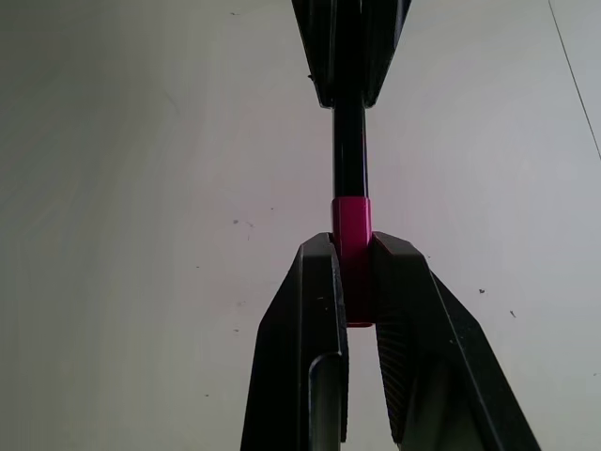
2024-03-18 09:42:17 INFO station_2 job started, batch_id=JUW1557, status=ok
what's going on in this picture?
two sets of black gripper jaws, one at the top and one at the bottom, are at either end of a thin black and pinkish-red stick-shaped object, over a pale surface with a few dark specks.
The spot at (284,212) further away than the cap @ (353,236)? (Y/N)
Y
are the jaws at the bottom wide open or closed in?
closed in around the object
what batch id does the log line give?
JUW1557
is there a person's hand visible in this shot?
no, no hand in view
